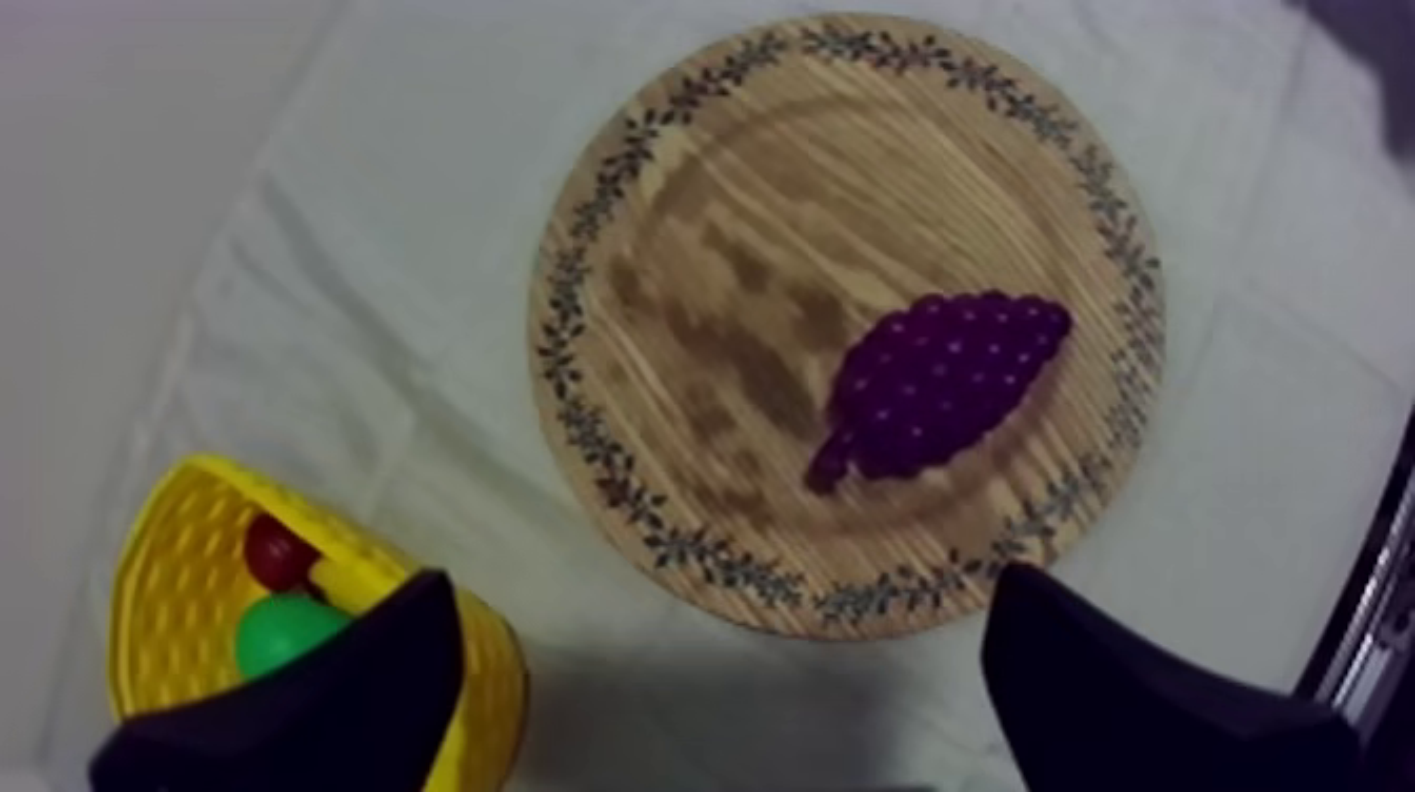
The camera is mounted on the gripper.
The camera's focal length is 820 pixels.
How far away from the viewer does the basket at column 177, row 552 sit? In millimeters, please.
392 millimeters from the camera.
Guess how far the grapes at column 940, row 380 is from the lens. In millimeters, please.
The depth is 353 millimeters.
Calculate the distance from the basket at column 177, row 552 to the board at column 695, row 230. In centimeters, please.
About 35.0 centimeters apart.
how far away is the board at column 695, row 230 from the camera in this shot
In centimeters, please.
The depth is 42.8 centimeters.
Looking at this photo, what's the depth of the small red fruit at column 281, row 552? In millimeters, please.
It's about 422 millimeters away.
